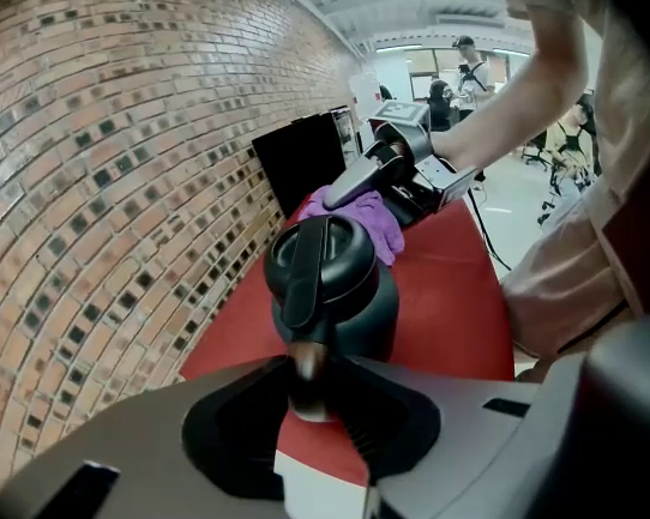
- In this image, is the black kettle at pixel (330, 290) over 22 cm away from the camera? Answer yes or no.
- No.
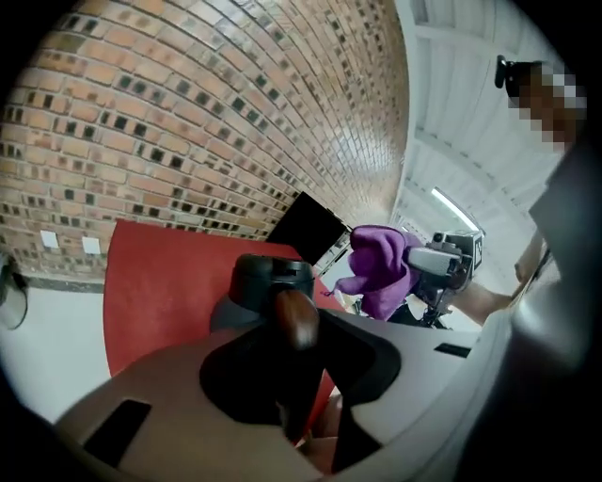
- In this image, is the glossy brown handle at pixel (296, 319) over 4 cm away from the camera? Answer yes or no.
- Yes.
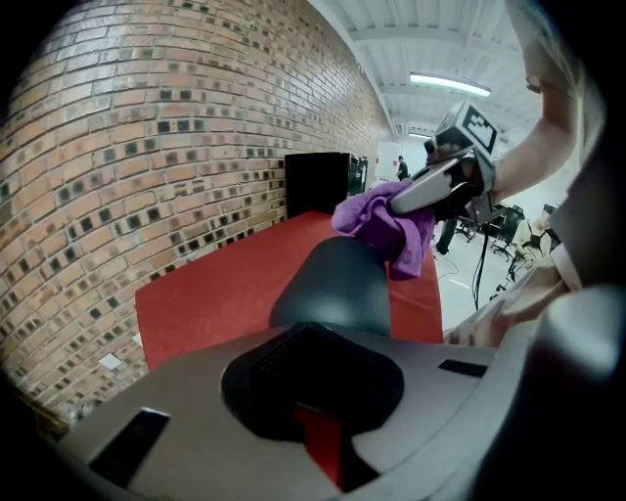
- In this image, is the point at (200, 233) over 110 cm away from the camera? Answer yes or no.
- No.
